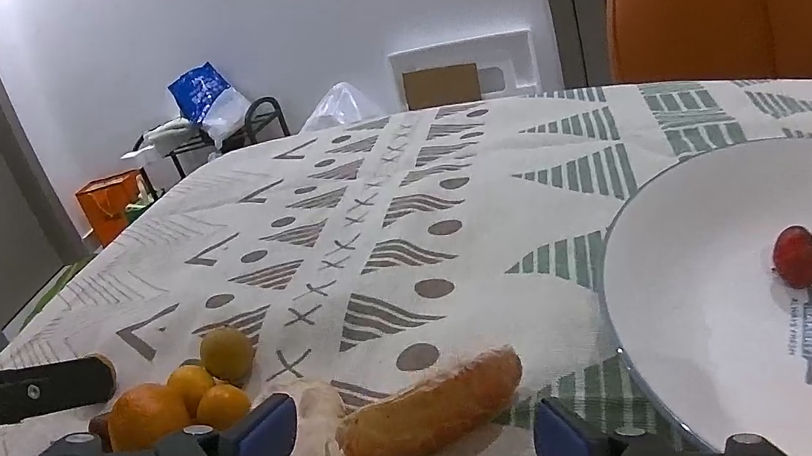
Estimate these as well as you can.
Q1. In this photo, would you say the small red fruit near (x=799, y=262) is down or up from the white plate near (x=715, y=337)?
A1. up

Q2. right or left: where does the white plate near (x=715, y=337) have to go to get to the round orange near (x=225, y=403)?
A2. left

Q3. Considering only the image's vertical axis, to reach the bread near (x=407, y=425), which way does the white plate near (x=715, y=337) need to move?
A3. down

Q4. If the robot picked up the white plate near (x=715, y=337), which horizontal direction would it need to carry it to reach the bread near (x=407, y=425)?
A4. left

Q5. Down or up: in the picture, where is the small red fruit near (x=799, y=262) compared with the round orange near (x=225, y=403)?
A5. up

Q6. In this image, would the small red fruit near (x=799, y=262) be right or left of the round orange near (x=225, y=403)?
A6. right

